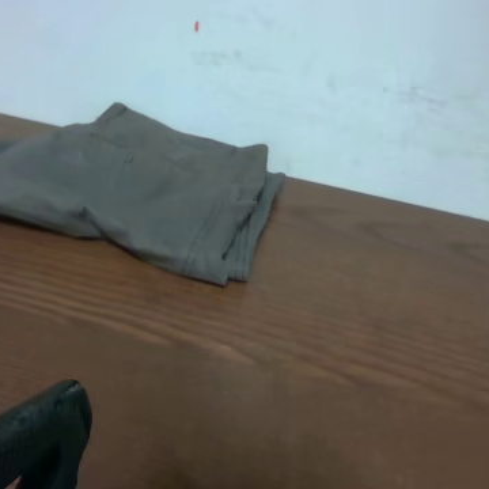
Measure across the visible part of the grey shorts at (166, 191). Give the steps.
Physical size: about 26.8 cm
Edges: (3, 141), (266, 223)
Apparent size = sqrt((266 - 3)^2 + (223 - 141)^2) = 275 px
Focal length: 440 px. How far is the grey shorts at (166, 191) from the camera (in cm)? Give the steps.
Depth = focal length * physical size / apparent size = 440 * 26.8 / 275 = 42.9 cm
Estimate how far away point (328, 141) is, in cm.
56.7
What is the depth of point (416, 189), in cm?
59.2
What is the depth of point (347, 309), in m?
0.390
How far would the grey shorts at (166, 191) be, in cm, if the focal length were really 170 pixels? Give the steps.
Depth = focal length * physical size / apparent size = 170 * 26.8 / 275 = 16.6 cm
